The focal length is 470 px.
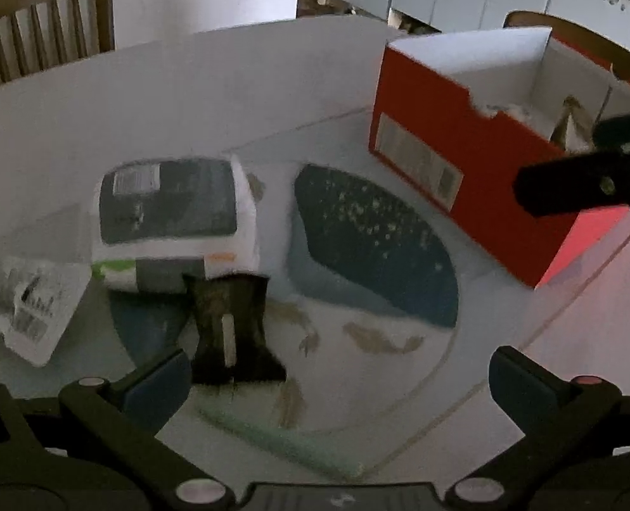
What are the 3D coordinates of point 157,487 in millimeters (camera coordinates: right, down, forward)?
(-24, 35, 63)

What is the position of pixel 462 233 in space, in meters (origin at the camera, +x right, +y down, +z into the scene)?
(0.117, -0.017, 0.366)

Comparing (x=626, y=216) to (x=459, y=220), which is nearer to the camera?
(x=459, y=220)

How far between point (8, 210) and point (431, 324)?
0.348m

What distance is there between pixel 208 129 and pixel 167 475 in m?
0.411

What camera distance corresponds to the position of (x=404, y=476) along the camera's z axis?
231 mm

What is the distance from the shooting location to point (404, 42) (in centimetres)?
36.5

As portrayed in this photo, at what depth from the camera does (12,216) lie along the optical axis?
33.8cm

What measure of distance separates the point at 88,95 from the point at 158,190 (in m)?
0.272

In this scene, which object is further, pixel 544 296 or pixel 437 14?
pixel 437 14

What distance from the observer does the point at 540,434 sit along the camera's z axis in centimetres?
7.2

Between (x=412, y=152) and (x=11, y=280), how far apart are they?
1.046 feet

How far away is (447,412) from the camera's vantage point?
0.849ft

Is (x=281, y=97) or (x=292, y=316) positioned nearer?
(x=292, y=316)

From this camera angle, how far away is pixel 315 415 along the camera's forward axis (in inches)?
9.96

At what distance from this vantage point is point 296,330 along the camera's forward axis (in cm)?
29.2

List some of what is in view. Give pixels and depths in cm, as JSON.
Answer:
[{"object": "white-and-grey soft plastic pack", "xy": [178, 223], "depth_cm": 30.1}, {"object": "pale table", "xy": [218, 88], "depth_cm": 49.7}]

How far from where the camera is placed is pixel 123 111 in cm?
45.5
